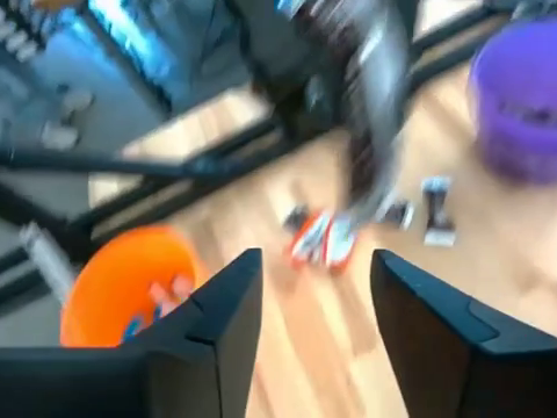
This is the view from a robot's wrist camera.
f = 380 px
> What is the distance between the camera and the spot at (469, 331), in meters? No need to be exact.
0.06 meters
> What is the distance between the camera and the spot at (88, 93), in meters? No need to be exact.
2.22 meters
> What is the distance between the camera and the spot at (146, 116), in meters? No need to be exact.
1.98 meters
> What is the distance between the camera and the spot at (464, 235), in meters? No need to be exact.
0.40 meters
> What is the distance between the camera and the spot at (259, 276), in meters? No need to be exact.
0.09 meters
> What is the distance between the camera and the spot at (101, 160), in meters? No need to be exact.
0.45 meters
